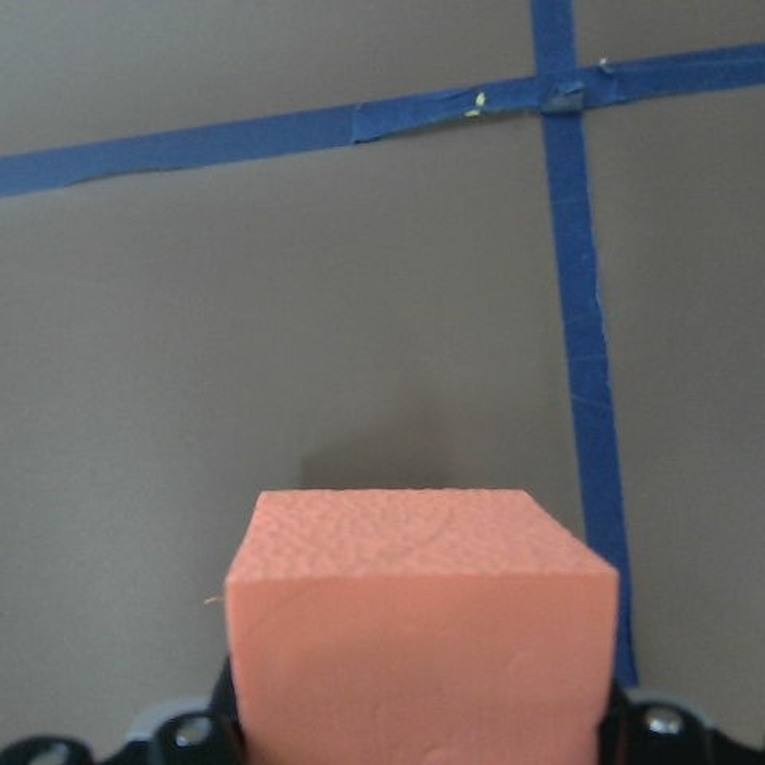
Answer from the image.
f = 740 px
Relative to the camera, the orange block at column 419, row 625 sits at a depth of 4.4 inches.
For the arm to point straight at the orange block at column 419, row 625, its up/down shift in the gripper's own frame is 1.0 inches up.
